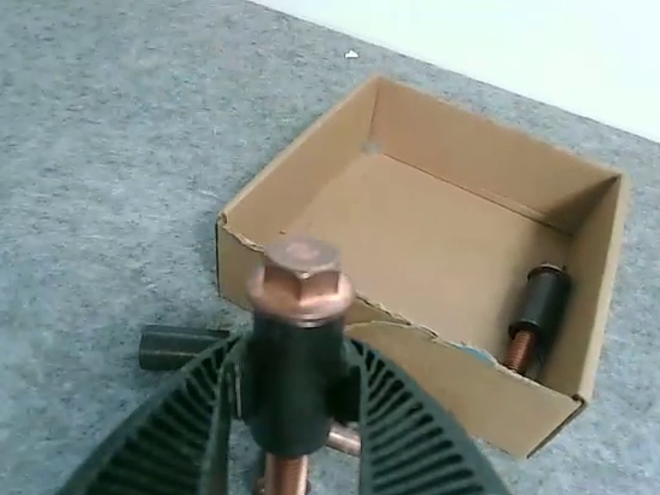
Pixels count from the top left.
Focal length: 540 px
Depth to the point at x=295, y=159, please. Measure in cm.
about 26.3 centimetres
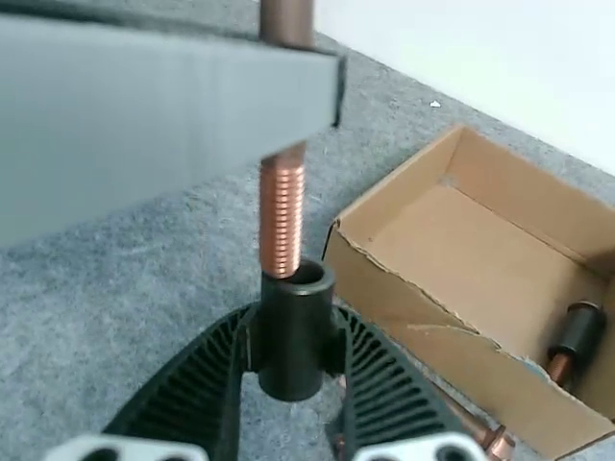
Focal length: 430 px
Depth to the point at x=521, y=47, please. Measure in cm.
about 40.5 centimetres
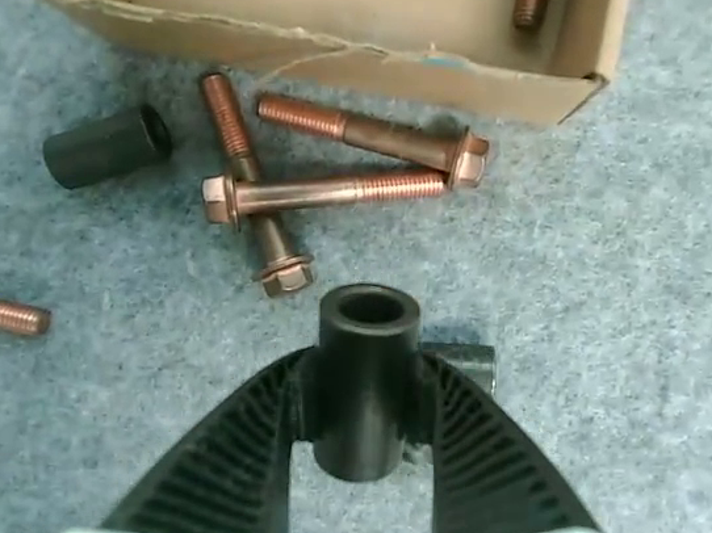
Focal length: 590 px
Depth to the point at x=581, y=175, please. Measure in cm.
about 19.1 centimetres
